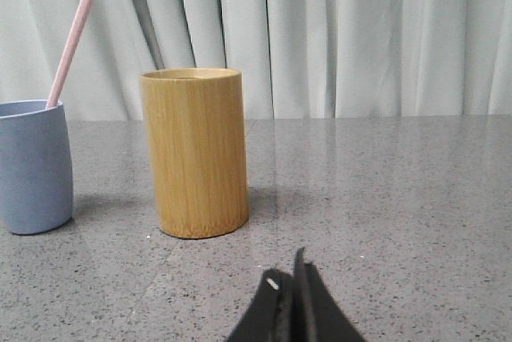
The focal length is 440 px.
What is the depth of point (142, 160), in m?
0.581
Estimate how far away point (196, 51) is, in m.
0.749
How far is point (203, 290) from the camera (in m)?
0.296
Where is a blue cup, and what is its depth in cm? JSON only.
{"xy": [37, 177], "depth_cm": 36.3}
